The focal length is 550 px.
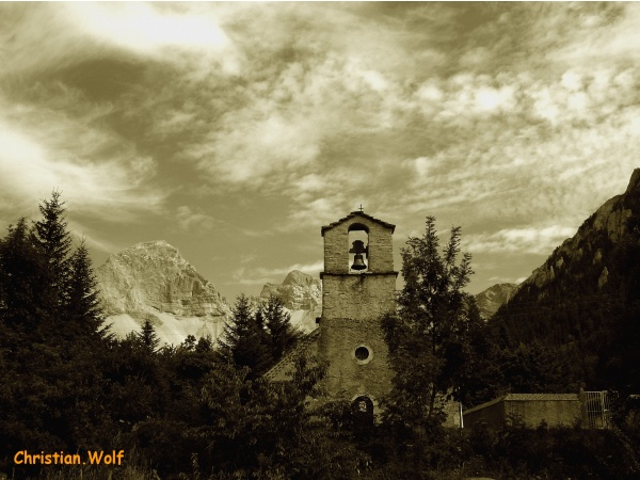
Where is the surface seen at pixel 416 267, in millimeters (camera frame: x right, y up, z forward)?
(2934, -827, 16578)

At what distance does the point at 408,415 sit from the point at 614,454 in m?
4.90

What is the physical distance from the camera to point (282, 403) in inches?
478

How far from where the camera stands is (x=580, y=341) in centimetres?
5656

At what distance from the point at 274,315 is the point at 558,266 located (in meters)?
52.2

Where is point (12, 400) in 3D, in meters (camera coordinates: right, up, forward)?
(-7.50, -3.91, 13.30)

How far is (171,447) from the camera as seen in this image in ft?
45.1

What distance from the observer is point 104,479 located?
1009 centimetres

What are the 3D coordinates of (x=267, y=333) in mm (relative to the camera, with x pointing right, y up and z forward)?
(-4130, -7300, 42656)

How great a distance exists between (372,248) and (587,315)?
169 feet

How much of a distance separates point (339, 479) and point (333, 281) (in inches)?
362

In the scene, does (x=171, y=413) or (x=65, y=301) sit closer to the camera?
(x=171, y=413)

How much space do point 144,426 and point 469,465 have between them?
30.3 feet

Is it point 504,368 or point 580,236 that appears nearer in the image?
point 504,368

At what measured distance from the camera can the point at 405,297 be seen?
16516 millimetres

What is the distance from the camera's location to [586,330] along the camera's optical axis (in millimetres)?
60125

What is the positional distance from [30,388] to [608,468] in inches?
552

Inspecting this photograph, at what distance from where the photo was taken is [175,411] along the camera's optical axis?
76.3 ft

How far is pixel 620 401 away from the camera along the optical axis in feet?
55.0

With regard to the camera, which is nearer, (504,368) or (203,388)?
(203,388)

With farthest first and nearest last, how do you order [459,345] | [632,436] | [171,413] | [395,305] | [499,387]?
[499,387]
[171,413]
[395,305]
[459,345]
[632,436]

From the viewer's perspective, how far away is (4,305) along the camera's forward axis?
30.0 meters

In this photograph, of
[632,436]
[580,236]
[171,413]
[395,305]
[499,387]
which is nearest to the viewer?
[632,436]
